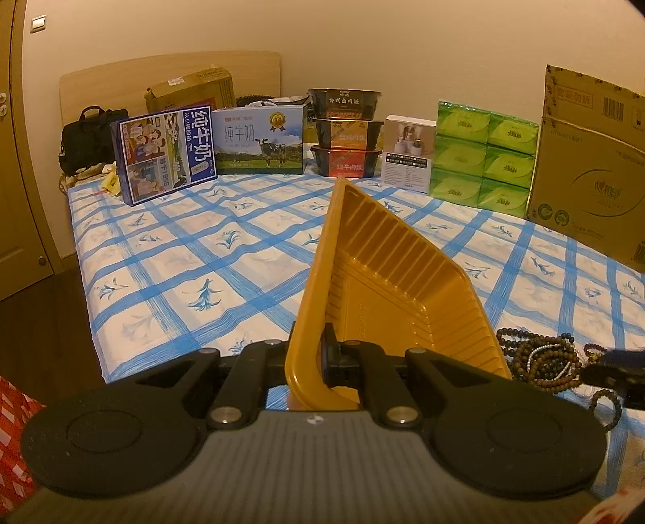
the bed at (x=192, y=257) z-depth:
45.1 cm
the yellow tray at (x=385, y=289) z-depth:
34.6 cm
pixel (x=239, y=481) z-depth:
3.8 cm
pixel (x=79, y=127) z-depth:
96.7 cm
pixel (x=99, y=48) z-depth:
92.4 cm
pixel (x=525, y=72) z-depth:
85.0 cm
